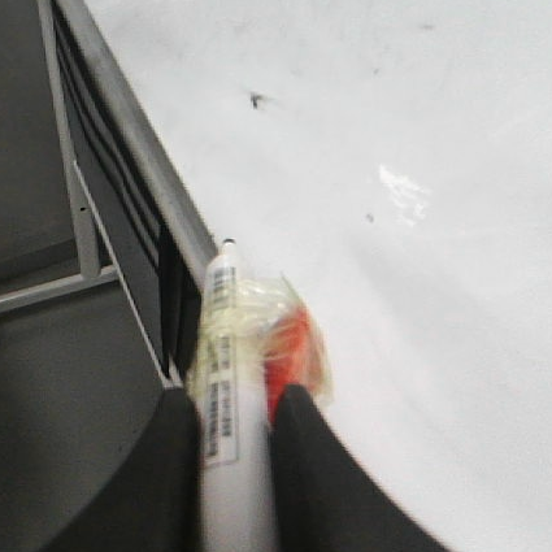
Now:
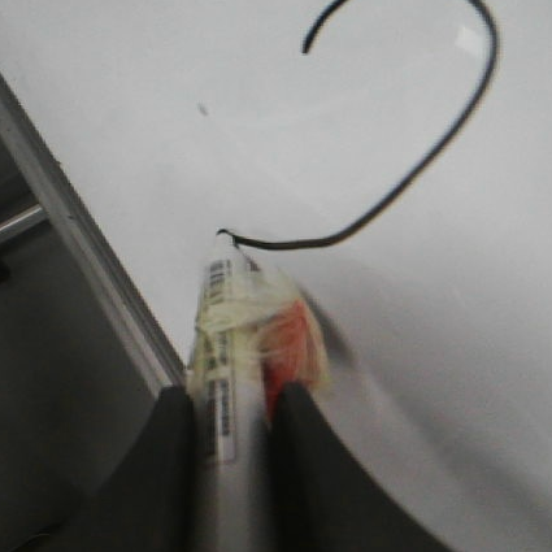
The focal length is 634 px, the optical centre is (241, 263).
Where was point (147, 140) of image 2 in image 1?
[309, 231]
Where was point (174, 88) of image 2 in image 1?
[344, 199]
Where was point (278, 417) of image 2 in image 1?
on the gripper
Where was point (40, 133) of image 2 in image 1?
[201, 210]
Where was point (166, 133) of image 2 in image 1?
[329, 228]
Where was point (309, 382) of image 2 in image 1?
moved
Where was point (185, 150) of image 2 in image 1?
[344, 243]
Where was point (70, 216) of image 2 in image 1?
hidden
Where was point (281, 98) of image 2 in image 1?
[440, 220]
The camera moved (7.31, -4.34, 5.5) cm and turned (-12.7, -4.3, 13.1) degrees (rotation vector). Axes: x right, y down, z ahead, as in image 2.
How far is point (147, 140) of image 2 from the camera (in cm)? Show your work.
Same point in image 1: (309, 231)
Lens distortion: small
With the camera's turn undone = (309, 231) rotated by (12.7, 4.3, -13.1) degrees = (335, 65)
Disparity in x = 335 - 147 = 188 px
Pixels from centre = 335 - 241 = 94 px
Depth = (focal length × move right - pixels from centre × move ahead) / disparity = (634 × 7.31 - 94 × 5.5) / 188 = (4634.54 - 517) / 188 = 4117.54 / 188 = 21.9 cm
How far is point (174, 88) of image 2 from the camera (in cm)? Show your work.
Same point in image 1: (344, 199)
Lens distortion: small
With the camera's turn undone = (344, 199) rotated by (12.7, 4.3, -13.1) degrees = (365, 21)
Disparity in x = 365 - 174 = 191 px
Pixels from centre = 365 - 241 = 124 px
Depth = (focal length × move right - pixels from centre × move ahead) / disparity = (634 × 7.31 - 124 × 5.5) / 191 = (4634.54 - 682) / 191 = 3952.54 / 191 = 20.7 cm
